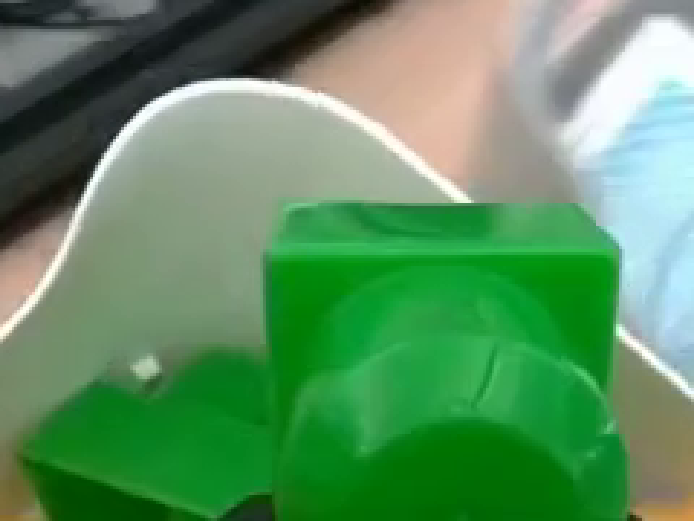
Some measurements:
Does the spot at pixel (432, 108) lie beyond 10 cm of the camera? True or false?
True.
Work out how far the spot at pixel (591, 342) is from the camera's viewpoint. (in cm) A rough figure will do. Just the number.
9
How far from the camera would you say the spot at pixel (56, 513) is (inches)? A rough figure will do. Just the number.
6
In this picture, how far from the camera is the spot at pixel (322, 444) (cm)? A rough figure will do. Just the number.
8
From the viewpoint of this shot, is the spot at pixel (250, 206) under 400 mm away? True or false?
True.
